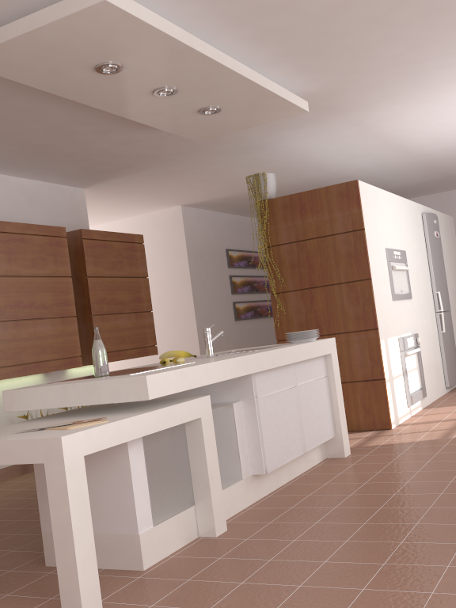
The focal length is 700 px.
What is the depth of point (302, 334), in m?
4.694
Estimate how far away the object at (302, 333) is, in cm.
470.5
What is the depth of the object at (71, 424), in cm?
277.2
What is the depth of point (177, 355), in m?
3.776
